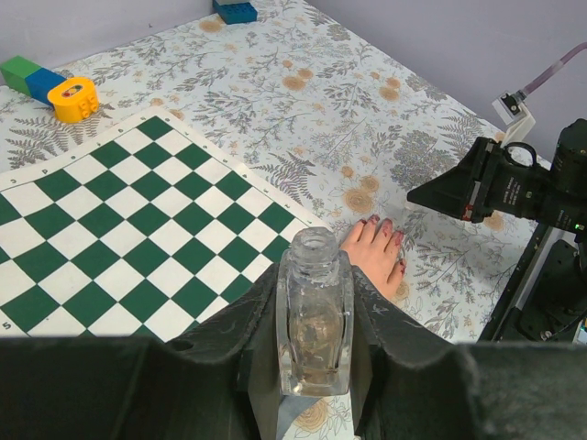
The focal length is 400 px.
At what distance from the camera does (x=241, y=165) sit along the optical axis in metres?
0.566

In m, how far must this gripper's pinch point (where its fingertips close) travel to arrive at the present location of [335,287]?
0.042

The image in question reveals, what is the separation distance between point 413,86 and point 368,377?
77.8cm

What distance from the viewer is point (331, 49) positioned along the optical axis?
784 mm

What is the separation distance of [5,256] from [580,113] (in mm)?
872

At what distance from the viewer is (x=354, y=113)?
0.683 m

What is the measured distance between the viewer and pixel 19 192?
46.6 centimetres

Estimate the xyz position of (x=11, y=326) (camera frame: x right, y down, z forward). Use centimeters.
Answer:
(-27.1, 10.3, 39.4)

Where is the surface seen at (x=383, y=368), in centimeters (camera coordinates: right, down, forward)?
(1.5, 2.4, 6.2)

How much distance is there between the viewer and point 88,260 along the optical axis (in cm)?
44.6

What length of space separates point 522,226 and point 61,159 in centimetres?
66.9

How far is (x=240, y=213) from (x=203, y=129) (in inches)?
6.27

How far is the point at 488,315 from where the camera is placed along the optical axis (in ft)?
1.637

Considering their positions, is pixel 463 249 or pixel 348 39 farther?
pixel 348 39

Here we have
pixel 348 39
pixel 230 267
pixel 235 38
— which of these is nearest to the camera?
pixel 230 267

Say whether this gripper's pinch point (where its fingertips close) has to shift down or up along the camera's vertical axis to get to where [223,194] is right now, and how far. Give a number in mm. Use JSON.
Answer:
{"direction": "up", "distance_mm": 54}

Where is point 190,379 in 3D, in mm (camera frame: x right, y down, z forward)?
(-12, 19, 47)

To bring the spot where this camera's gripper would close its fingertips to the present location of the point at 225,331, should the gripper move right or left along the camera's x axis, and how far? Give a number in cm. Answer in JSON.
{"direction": "left", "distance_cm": 2.3}

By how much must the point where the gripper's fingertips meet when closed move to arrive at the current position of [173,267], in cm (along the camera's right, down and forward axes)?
(-14.4, 3.4, 31.1)

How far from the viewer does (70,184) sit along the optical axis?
0.498 m

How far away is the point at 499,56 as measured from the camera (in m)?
0.702

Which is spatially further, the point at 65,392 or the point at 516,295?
the point at 516,295

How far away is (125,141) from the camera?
55.2 centimetres

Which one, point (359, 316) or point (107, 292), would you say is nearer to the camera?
point (359, 316)

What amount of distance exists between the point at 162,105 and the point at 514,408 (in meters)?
0.643

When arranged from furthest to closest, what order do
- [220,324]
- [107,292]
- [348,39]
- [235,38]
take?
1. [348,39]
2. [235,38]
3. [107,292]
4. [220,324]

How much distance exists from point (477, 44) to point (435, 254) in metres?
0.443
